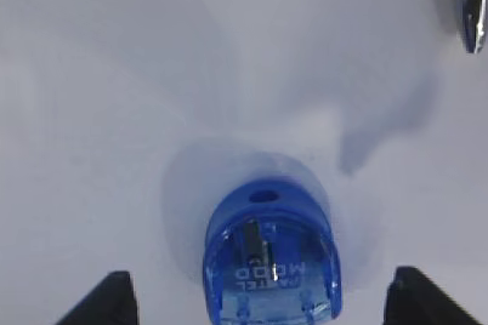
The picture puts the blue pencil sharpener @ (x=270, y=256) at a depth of 151 mm.
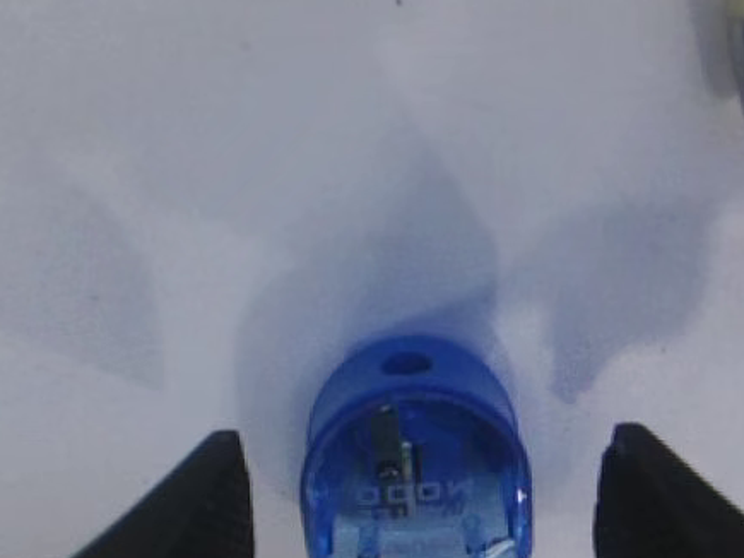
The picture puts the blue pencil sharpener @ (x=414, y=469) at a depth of 127 mm.
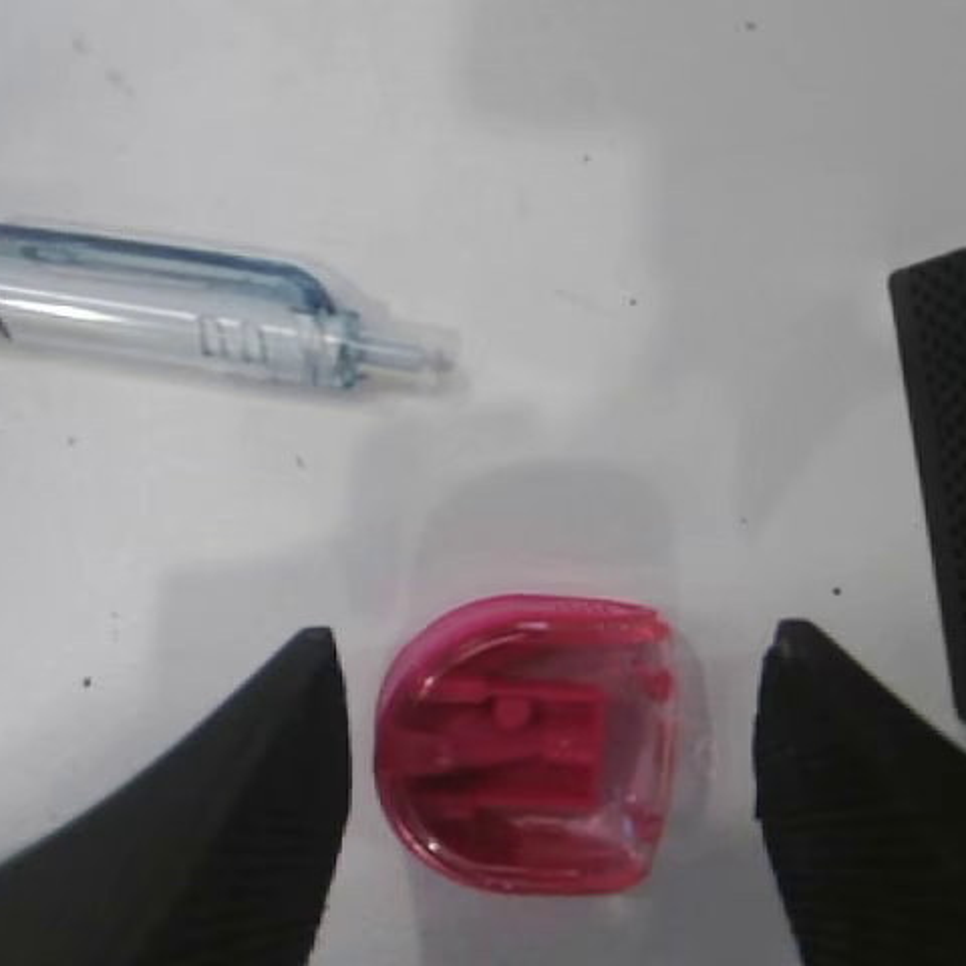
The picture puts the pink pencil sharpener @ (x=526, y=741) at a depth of 130 mm.
